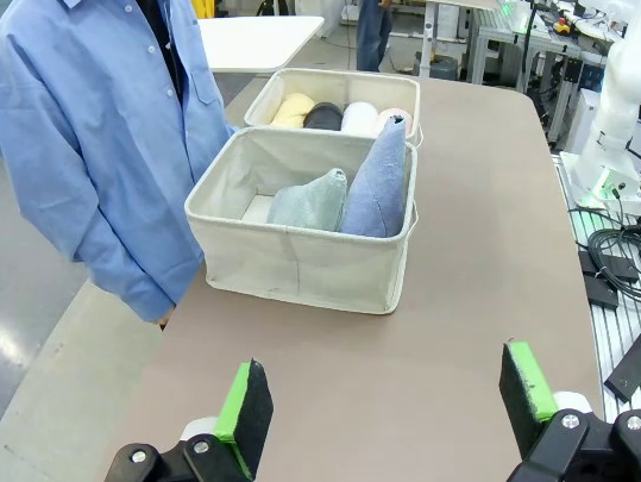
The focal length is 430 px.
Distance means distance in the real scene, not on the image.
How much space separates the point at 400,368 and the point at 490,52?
11.050 ft

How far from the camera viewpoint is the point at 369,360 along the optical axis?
523 mm

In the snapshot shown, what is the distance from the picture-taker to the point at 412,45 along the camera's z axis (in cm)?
400.7

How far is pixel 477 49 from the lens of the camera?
219.1cm

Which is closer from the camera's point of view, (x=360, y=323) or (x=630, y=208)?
(x=360, y=323)

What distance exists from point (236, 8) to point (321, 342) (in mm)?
4596

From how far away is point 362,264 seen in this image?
0.508 m

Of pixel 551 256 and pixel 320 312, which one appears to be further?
pixel 551 256

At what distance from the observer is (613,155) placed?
0.867 metres

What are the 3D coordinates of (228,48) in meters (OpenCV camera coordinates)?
(-0.322, -0.667, 1.374)

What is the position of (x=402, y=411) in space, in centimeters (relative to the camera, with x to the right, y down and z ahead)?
(9.5, 20.0, 47.3)

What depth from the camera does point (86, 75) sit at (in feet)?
1.731

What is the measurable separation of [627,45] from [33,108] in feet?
3.547

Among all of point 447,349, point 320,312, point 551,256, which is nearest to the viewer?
point 447,349

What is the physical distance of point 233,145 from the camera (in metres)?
0.643

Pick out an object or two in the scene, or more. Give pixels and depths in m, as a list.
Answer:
- beige box [297,262]: 0.531 m

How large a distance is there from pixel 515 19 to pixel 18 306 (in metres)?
3.173

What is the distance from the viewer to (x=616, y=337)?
67.2 centimetres
